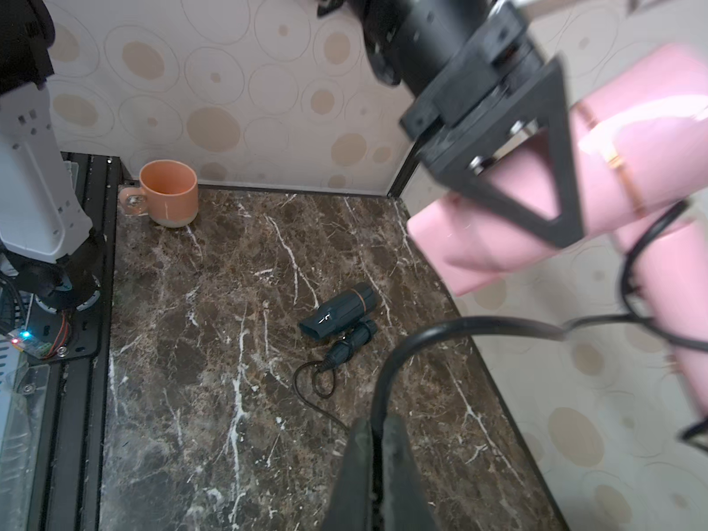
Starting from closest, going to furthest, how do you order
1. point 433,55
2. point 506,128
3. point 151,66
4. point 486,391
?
point 506,128
point 433,55
point 151,66
point 486,391

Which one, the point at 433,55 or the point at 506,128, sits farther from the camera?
the point at 433,55

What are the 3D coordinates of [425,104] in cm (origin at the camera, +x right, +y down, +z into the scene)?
(3.5, -7.2, 14.0)

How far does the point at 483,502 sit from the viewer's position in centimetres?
53.9

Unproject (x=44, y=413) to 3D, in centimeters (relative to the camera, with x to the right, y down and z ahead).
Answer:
(-39.7, 17.7, 41.7)

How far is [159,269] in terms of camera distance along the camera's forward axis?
0.573 meters

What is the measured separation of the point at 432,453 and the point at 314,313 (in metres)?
0.338

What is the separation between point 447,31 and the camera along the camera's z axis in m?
0.145

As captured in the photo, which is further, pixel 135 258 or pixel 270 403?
pixel 135 258

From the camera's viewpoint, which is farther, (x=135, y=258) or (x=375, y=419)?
(x=135, y=258)

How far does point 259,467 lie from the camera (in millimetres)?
460

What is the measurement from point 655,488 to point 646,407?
12.9 centimetres

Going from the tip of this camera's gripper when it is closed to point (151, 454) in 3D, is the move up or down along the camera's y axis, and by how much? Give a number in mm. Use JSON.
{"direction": "down", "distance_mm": 190}

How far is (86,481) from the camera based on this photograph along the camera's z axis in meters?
0.399

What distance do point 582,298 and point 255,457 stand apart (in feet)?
2.100

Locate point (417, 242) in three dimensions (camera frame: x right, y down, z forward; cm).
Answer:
(4.8, -1.6, 21.3)

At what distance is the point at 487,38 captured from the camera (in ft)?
0.400

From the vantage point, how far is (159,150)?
0.687 m

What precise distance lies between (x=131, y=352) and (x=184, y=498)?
0.704 feet

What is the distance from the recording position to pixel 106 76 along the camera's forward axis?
21.95 inches

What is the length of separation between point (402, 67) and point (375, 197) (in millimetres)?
800

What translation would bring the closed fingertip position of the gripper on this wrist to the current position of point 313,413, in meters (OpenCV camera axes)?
(-0.076, 0.190, 0.431)

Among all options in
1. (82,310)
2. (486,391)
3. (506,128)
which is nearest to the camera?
(506,128)

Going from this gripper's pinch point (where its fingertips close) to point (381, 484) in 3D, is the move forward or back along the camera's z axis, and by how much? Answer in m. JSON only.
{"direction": "back", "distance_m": 0.018}

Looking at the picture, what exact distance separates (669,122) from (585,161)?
3.2 cm

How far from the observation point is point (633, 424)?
1.605 ft

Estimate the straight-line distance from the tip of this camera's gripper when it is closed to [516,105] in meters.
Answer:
0.133
